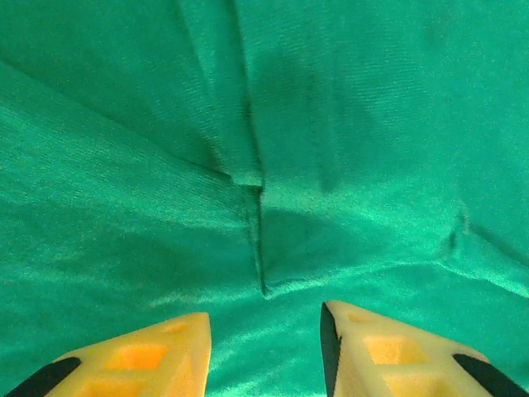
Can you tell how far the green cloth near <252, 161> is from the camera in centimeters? approximately 8.9 cm
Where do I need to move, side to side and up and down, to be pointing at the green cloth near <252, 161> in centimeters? left 0.4 cm, up 4.3 cm
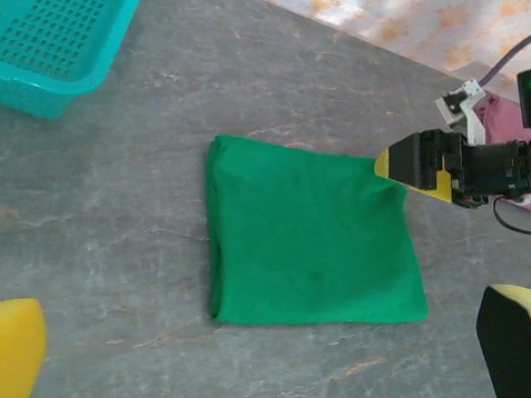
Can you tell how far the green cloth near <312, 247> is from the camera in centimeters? approximately 49.0 cm
